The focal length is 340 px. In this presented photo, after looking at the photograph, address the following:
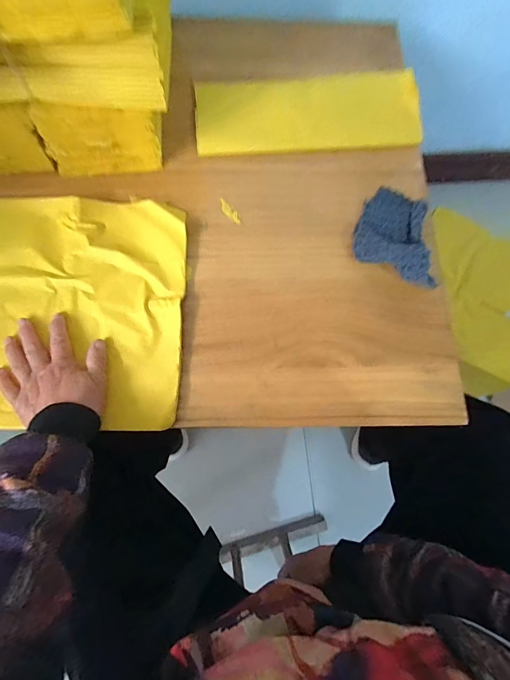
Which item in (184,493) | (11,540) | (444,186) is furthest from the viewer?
(444,186)

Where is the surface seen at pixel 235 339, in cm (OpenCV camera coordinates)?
(-2.3, -0.1, 41.2)

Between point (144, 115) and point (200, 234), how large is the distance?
5.90 inches

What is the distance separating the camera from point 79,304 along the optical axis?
42.8 cm

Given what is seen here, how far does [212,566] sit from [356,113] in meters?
0.659

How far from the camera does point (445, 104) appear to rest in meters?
1.171

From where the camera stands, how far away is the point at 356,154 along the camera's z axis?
502 mm

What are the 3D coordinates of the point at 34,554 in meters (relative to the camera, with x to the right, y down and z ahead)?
(-0.158, 0.154, 0.247)

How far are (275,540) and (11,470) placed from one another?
0.630m

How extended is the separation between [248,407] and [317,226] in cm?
26.0

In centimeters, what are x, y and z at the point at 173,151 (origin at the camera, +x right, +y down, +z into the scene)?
(-11.7, -27.1, 49.6)

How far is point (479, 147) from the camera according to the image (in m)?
1.146

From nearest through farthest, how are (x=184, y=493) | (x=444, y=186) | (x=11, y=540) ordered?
(x=11, y=540)
(x=184, y=493)
(x=444, y=186)

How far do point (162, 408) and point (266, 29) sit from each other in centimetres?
60.1

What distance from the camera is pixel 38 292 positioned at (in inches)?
16.82

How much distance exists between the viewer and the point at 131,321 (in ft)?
1.379

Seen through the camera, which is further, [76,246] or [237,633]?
[76,246]

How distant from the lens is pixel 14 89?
388 millimetres

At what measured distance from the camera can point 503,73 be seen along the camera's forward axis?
969mm

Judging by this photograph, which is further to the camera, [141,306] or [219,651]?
[141,306]

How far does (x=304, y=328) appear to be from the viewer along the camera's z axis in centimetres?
42.6

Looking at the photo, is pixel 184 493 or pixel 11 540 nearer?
pixel 11 540

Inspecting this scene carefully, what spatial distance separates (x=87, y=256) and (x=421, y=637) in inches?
19.40
